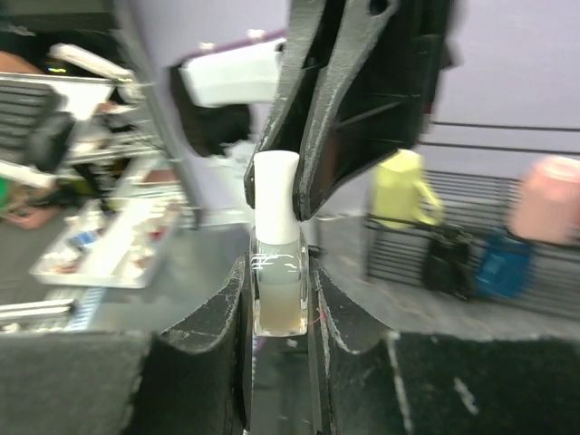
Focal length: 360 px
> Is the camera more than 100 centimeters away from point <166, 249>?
no
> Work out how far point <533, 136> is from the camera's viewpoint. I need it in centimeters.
76.8 centimeters
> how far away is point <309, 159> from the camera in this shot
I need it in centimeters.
12.2 centimeters
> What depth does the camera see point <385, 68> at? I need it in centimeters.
15.4 centimeters
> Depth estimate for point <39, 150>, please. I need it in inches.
19.9 inches
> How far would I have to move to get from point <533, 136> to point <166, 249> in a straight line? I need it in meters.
0.865 meters
